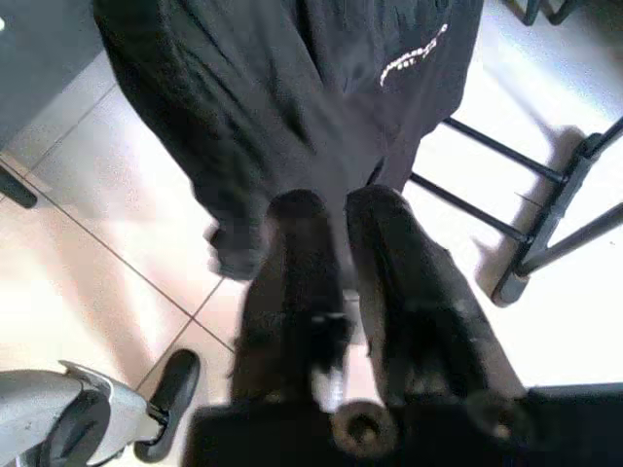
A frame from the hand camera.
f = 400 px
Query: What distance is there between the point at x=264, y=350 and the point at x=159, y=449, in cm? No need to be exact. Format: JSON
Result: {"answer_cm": 65}
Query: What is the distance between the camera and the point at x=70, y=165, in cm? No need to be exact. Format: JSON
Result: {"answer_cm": 89}
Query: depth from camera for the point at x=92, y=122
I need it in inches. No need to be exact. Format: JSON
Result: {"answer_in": 37}
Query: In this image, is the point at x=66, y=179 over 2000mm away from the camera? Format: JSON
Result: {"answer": false}
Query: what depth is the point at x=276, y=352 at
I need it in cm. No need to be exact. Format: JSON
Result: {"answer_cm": 7}
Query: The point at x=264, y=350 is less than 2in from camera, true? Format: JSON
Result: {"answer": false}
